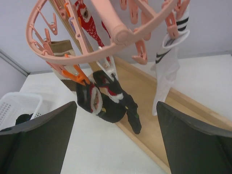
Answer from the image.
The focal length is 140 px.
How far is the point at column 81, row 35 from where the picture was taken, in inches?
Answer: ~9.7 in
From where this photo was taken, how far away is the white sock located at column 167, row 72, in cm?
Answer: ~34.8 cm
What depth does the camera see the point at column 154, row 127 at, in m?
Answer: ~0.508 m
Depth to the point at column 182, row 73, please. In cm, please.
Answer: ~60.0 cm
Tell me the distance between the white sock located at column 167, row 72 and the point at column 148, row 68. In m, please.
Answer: ~0.325 m
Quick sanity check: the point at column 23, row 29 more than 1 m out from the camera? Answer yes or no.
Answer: no
